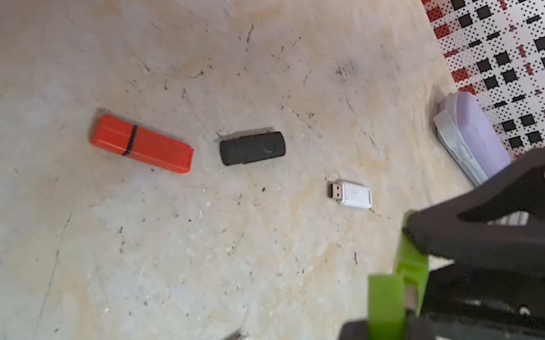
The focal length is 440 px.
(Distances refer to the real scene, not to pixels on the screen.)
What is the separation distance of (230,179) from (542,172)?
0.223 m

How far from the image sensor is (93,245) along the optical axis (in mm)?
272

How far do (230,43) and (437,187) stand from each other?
1.040 ft

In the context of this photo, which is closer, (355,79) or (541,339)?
(541,339)

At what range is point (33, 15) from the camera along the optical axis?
0.269 meters

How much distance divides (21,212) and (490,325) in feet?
0.722

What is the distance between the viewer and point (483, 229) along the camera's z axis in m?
0.127

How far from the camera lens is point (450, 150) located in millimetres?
559

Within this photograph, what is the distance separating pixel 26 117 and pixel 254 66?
0.160 m

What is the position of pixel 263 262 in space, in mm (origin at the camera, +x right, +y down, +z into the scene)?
(-2, 59, 340)

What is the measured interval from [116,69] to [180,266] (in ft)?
0.387

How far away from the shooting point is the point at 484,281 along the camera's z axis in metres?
0.148

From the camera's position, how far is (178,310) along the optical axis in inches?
11.65

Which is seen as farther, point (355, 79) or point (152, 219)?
point (355, 79)

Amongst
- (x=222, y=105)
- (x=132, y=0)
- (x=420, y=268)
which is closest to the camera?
(x=420, y=268)

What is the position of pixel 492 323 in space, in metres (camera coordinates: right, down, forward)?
(0.067, 0.044, 0.131)

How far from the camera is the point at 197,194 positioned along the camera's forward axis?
0.315 meters

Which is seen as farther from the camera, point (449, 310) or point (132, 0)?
point (132, 0)

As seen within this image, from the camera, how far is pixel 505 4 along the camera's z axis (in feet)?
2.019

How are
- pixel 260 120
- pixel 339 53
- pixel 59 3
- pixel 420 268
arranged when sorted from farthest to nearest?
pixel 339 53, pixel 260 120, pixel 59 3, pixel 420 268

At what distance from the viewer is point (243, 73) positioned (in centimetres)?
35.9

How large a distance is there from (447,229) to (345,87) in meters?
0.331

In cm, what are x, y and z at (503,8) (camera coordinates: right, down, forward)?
(36.4, -23.7, 62.0)
